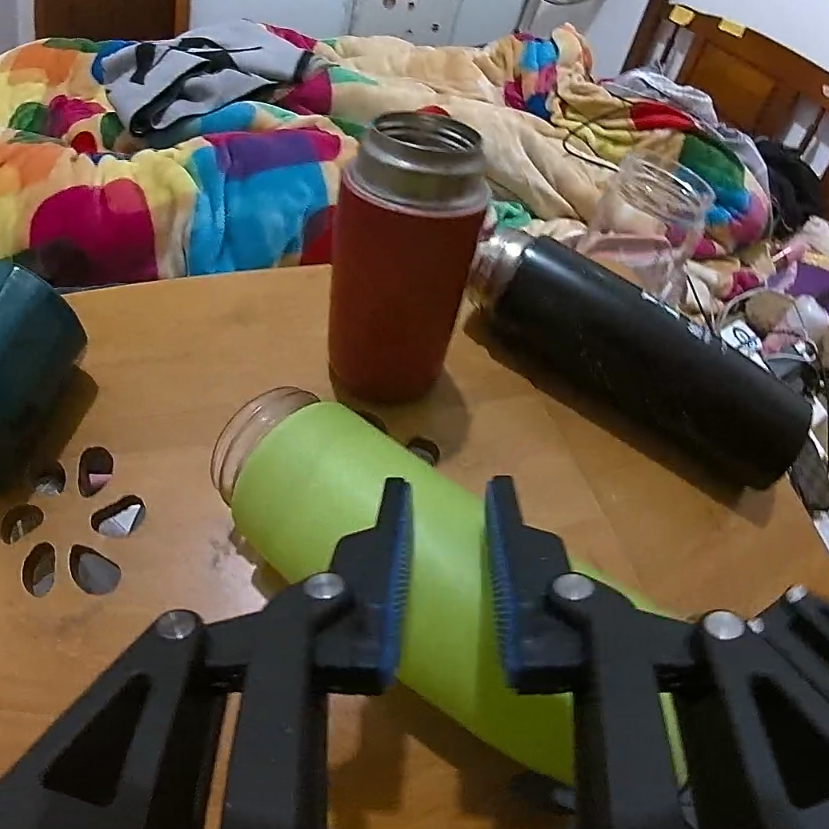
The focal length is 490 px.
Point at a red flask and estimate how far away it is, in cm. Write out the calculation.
Pixel: (400, 277)
Endpoints: (332, 248), (468, 272)
Apparent size = √((468 - 332)² + (272 - 248)²) = 138 px
Actual size ≈ 5.6 cm
Depth = focal length · actual size / apparent size = 490 · 5.6 / 138 = 19.9 cm
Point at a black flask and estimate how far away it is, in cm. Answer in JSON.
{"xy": [636, 357], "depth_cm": 24.3}
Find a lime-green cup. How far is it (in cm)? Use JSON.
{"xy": [340, 493], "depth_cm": 13.5}
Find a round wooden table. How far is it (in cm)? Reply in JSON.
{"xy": [172, 349], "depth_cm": 23.6}
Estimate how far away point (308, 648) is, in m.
0.064
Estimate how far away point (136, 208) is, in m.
0.375
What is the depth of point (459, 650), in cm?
11.2
